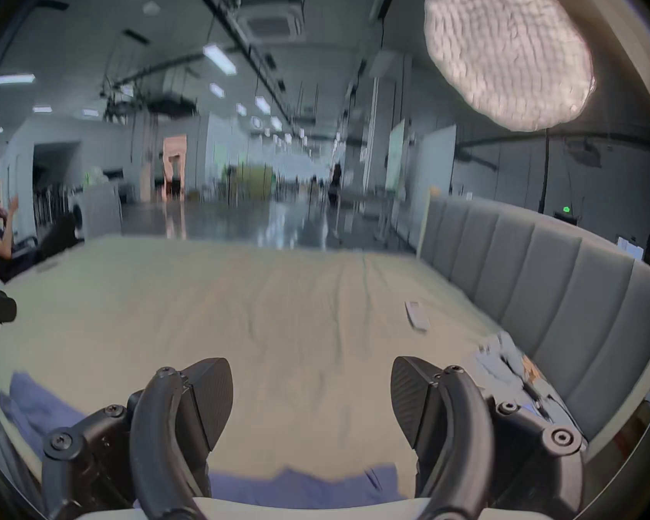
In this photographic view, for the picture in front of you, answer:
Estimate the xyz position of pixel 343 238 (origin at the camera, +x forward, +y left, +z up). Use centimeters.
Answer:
(347.2, -29.3, 35.0)

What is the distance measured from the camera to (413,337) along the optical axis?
0.472 m

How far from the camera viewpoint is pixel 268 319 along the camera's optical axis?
491 mm

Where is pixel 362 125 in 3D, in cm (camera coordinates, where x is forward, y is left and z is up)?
(588.9, -118.7, 414.4)

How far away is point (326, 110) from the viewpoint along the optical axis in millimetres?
6031

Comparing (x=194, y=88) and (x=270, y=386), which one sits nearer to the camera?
(x=270, y=386)

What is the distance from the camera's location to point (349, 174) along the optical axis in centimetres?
641.8

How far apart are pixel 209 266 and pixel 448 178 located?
263.0 centimetres

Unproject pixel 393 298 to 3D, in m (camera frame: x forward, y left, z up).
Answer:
(0.643, -0.208, -0.118)

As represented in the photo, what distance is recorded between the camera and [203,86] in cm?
488.7

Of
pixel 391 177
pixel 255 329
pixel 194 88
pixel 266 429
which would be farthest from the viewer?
pixel 194 88

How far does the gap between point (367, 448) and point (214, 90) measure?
835.7 centimetres

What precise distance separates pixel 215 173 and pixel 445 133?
6336 mm

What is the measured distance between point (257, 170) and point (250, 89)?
284.7cm

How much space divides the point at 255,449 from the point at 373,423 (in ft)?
0.573

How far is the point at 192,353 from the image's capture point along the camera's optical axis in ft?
1.130

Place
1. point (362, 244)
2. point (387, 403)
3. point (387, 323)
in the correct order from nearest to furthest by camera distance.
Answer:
point (387, 403) → point (387, 323) → point (362, 244)

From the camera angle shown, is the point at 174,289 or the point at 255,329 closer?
the point at 255,329

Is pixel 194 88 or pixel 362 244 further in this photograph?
pixel 194 88

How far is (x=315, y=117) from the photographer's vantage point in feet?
20.255

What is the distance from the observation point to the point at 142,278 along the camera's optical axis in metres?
0.566

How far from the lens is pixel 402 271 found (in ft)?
2.842

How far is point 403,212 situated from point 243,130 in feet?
18.713
